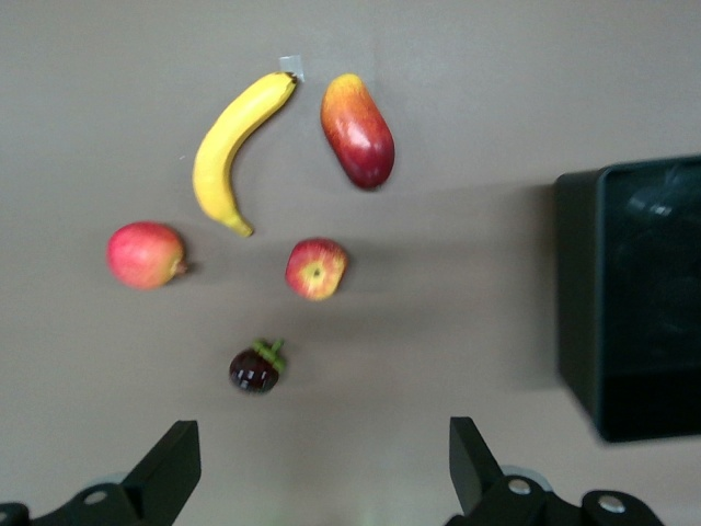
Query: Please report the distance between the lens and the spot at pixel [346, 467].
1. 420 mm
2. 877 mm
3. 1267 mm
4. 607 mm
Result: 4
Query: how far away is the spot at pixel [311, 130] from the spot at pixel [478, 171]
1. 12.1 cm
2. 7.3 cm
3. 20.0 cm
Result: 3
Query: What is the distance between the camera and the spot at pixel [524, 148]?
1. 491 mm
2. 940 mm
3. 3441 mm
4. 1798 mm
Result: 1
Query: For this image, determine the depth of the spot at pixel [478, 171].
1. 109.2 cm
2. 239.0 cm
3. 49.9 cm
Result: 3
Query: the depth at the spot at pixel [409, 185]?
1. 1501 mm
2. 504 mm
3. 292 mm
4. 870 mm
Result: 2
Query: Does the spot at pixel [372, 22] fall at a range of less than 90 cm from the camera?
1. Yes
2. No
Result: 1
